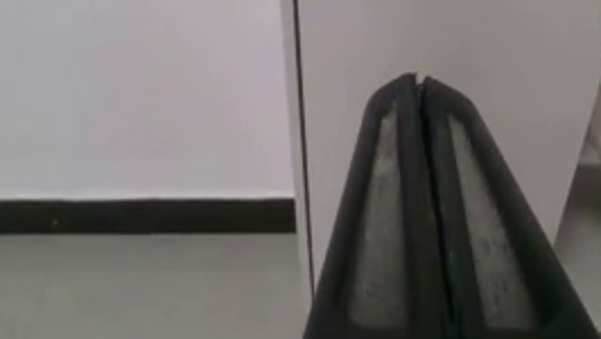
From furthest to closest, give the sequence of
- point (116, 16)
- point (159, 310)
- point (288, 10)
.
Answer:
point (159, 310)
point (116, 16)
point (288, 10)

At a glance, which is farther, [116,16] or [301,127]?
[116,16]

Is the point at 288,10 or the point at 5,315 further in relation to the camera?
the point at 5,315

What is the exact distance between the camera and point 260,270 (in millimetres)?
1033

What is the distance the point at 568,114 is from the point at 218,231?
1.998ft

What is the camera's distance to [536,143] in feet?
1.96

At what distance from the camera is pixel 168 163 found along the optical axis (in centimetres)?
99.3

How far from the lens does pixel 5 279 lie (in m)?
1.05

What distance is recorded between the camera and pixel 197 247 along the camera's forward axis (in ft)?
3.50

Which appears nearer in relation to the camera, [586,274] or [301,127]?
[301,127]

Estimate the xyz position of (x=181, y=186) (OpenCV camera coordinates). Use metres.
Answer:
(-0.159, 0.022, 1.023)

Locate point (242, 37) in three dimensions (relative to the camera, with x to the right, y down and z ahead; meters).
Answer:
(-0.065, -0.150, 0.846)

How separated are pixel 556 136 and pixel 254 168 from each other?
488 mm

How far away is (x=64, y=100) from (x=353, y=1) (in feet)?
1.75

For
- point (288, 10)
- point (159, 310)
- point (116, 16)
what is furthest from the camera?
point (159, 310)

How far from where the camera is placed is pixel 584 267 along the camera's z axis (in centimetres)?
84.6

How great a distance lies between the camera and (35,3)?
82.7 centimetres

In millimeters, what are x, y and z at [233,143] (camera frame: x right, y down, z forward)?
(-85, -34, 967)

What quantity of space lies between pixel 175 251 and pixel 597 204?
570 millimetres

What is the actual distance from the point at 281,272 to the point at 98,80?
0.35 meters

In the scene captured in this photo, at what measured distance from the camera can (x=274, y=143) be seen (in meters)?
0.96

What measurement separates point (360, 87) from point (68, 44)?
0.45m

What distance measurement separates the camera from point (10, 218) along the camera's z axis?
3.492 feet
